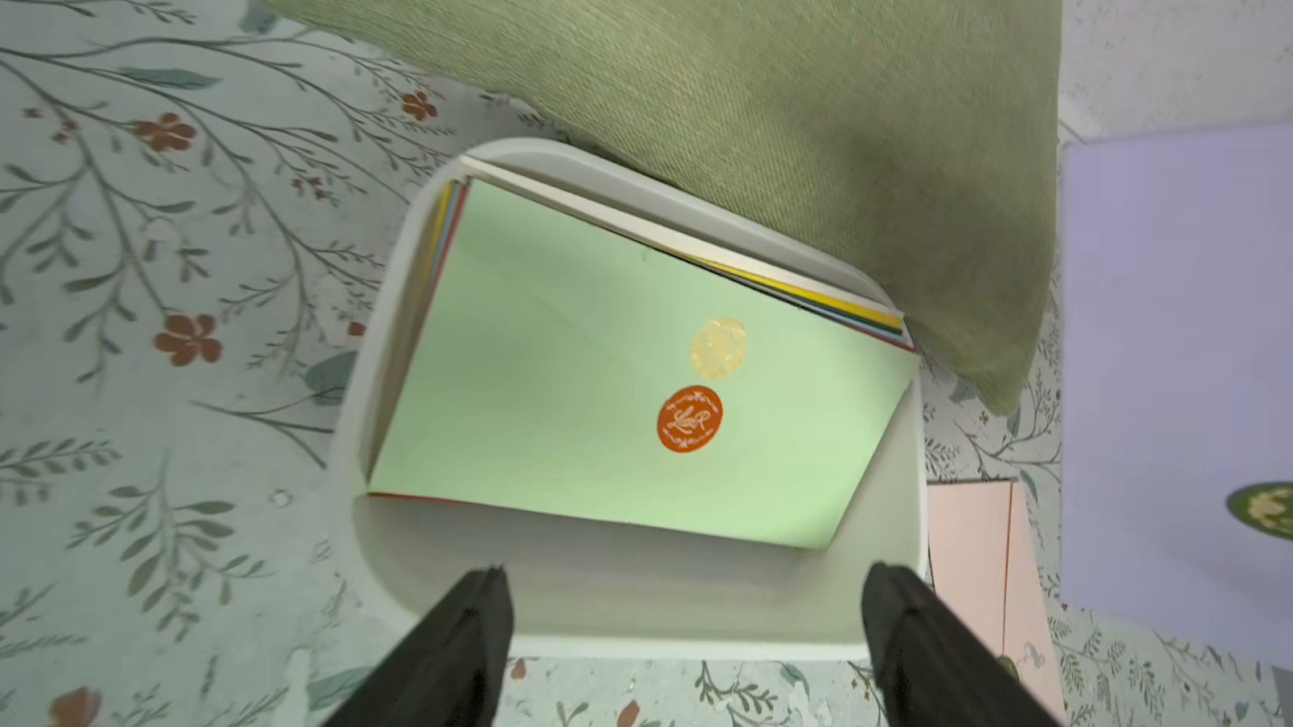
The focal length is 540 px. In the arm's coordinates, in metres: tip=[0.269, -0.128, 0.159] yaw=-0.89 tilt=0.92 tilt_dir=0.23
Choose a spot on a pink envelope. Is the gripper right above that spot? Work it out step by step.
Pink envelope: pixel (977, 514)
Where the gripper would land: (515, 535)
Gap right in the image: about 0.294 m
Gap up in the image: about 0.000 m
Image right, in the arm's axes = (cos(yaw), sin(yaw)) = (cos(-0.89), sin(-0.89)) = (0.629, -0.777)
Image up, in the arm's axes = (-sin(yaw), cos(yaw)) = (0.777, 0.629)
Move = gap right * image right + gap up * image up = 0.294 * (0.629, -0.777) + 0.000 * (0.777, 0.629) = (0.185, -0.228) m
New position = tip + move = (0.269, -0.128) + (0.185, -0.228) = (0.454, -0.356) m
Length of the move = sqrt(0.185^2 + (-0.228)^2) = 0.294 m
Lined up (within 0.02 m)? 0.294 >= 0.02, so no
